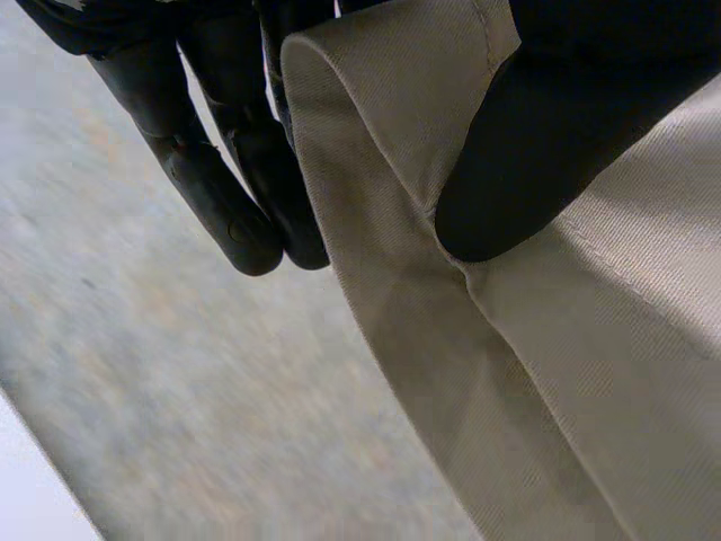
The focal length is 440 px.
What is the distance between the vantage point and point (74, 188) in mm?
470

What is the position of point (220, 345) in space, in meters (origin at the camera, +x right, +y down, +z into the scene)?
(-0.151, 0.076, 0.474)

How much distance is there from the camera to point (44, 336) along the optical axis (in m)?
0.462

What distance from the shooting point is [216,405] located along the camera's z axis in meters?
0.470

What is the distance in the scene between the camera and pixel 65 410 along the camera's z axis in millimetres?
460

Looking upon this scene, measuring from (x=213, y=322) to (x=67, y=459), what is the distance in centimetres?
20.6

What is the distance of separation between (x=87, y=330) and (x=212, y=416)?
0.160m

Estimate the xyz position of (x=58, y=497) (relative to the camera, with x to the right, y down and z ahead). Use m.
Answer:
(-0.304, 0.224, 0.439)

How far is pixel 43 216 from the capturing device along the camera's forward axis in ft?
1.530

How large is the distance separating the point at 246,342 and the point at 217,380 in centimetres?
5.0

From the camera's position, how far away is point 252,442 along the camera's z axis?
0.471 meters

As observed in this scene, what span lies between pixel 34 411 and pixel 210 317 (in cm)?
20.5

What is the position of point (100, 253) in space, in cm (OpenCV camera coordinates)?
(-27.8, -2.3, 46.9)

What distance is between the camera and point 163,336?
1.542 feet

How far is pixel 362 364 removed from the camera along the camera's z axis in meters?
0.481

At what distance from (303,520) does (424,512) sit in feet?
0.426

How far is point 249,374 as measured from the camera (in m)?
0.474

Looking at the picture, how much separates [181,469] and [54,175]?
34.2 cm
